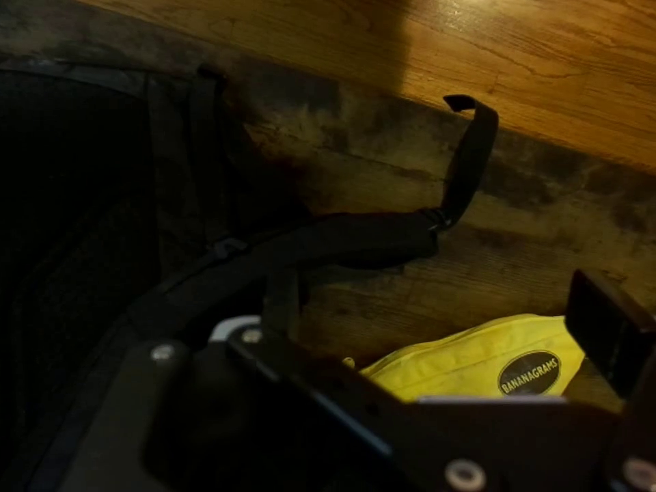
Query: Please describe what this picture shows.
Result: The picture shows a dimly lit wooden surface with a black bag and its strap on the left, a yellow Bananagrams pouch at the lower right, and parts of a dark gripper in the foreground.
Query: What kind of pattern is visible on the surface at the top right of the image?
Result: Wood grain
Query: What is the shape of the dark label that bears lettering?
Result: The dark label is oval.
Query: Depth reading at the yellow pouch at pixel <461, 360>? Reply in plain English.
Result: In this image, the depth of the yellow pouch at pixel <461, 360> is roughly 38.8 cm.
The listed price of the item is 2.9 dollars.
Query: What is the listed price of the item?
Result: The listed price of the item is 2.9 dollars.
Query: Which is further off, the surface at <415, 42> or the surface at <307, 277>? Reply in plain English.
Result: Seen from the camera, of the surface at <415, 42> and the surface at <307, 277> the further one is the surface at <415, 42>.
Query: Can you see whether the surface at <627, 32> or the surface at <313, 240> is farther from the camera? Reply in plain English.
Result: Comparing the surface at <313, 240> and the surface at <627, 32>, the more distant object is the surface at <627, 32>.
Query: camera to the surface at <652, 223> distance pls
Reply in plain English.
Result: From the viewpoint of this photo, the surface at <652, 223> is 39.4 cm away.
